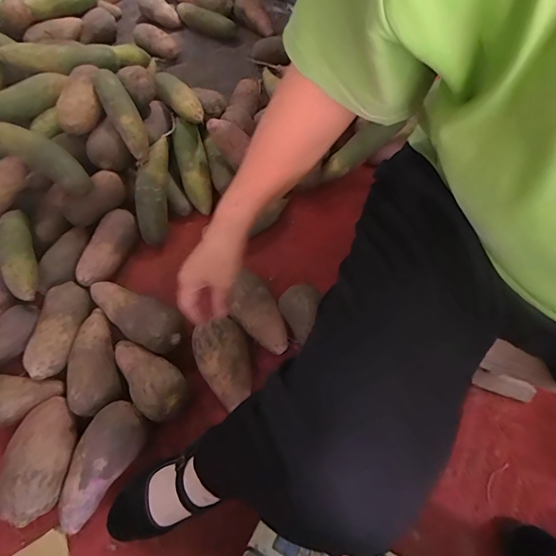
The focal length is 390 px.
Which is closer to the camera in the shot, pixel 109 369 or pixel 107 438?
pixel 107 438

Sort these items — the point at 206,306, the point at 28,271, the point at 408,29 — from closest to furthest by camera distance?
1. the point at 408,29
2. the point at 206,306
3. the point at 28,271

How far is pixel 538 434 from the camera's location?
1.909 feet

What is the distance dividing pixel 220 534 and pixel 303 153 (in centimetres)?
55.4

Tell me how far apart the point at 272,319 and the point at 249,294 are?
0.182 ft

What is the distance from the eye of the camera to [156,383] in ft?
1.87

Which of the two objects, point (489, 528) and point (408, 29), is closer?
point (408, 29)

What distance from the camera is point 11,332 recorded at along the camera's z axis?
2.132ft

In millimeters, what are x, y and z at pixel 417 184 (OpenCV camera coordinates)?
(136, -92, 374)

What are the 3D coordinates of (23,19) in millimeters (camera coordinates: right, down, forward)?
(-601, -612, 914)

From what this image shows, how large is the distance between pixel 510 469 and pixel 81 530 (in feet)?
2.06

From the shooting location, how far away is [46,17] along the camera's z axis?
37.73 inches

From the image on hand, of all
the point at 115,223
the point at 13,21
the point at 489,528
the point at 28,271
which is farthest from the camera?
the point at 13,21

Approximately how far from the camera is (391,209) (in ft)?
1.22

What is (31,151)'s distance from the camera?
668mm

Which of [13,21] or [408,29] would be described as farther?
[13,21]

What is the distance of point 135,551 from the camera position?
554 mm

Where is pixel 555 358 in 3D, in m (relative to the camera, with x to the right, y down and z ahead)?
(0.253, 0.073, 0.349)

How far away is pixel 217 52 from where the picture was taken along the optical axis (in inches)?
40.21

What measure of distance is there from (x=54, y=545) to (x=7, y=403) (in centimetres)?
43.0

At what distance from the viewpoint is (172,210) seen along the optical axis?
79.0 cm

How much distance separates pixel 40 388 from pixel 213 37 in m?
0.95

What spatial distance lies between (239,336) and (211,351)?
50mm
